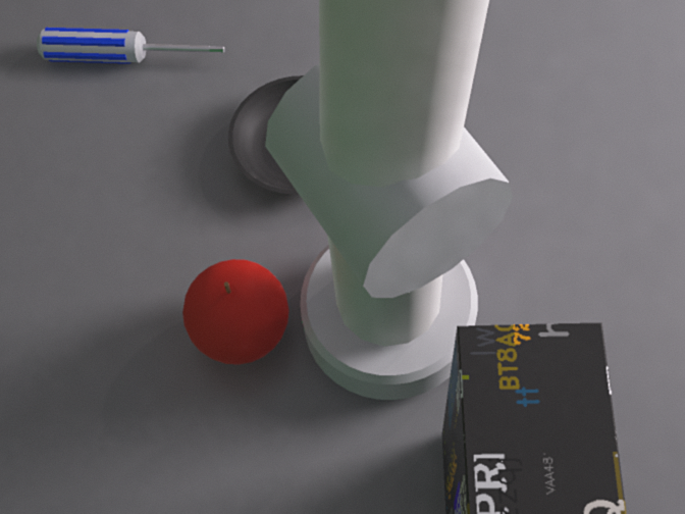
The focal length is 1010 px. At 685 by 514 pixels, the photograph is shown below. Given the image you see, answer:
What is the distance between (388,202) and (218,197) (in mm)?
269

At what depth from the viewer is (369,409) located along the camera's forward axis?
23.53 inches

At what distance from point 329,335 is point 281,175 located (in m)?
0.134

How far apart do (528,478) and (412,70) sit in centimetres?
17.3

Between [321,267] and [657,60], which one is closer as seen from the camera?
[321,267]

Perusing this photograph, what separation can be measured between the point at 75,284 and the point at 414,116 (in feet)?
1.103

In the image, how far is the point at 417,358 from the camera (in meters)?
0.573

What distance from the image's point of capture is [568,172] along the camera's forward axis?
66.4 cm

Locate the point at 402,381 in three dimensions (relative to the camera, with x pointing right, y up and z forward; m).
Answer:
(0.034, -0.071, 0.571)

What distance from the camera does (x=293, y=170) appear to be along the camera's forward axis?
1.501ft

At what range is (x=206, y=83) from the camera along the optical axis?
710 mm

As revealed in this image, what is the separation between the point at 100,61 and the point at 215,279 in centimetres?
22.6

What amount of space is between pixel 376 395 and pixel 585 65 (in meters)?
0.284

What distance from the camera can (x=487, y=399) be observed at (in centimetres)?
42.7

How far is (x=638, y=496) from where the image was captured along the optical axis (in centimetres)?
56.7

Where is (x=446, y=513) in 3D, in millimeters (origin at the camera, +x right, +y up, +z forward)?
(58, -141, 556)

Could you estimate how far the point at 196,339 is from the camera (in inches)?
22.90

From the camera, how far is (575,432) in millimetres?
418

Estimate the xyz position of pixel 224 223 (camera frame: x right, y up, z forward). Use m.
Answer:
(-0.076, 0.022, 0.659)
